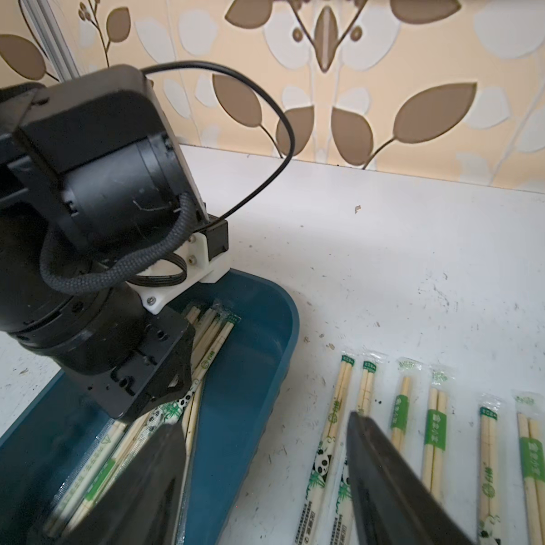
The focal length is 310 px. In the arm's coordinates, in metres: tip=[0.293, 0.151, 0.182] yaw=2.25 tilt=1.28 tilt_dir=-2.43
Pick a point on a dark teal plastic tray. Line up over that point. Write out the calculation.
Dark teal plastic tray: pixel (15, 481)
Going straight down, the gripper lands at: (287, 537)
Error right in the picture ≈ -0.195 m
Error up in the picture ≈ 0.025 m
Picture right, in the arm's axes = (cos(yaw), sin(yaw)) = (cos(2.25), sin(2.25)) = (-0.628, 0.778)
Picture up, in the arm's axes = (-sin(yaw), cos(yaw)) = (-0.778, -0.628)
Move = error right × picture right + error up × picture up = -0.195 × (-0.628, 0.778) + 0.025 × (-0.778, -0.628) = (0.103, -0.167) m
New position = tip + move = (0.293, 0.151) + (0.103, -0.167) = (0.396, -0.016) m
Distance to move = √(0.103² + (-0.167)²) = 0.196 m
Lined up before moving (within 0.02 m)? 0.196 ≥ 0.02, so no
